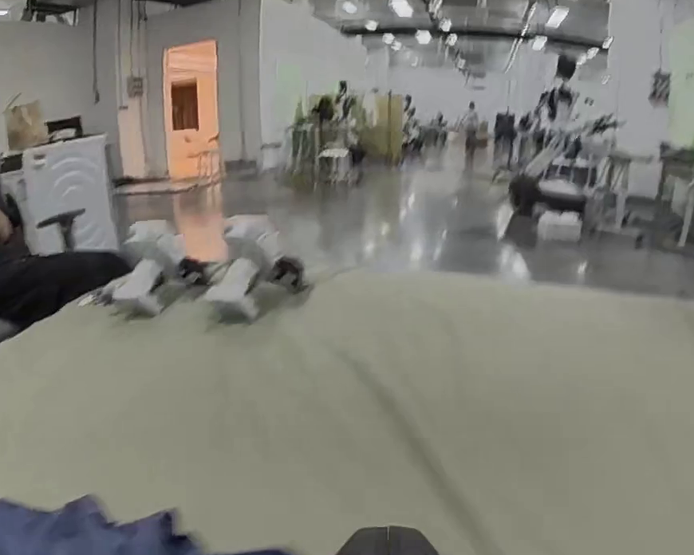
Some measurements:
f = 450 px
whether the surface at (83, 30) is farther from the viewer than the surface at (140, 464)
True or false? True.
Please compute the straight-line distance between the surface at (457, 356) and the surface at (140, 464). 0.46 metres.
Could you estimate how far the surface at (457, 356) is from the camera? 0.66 metres.
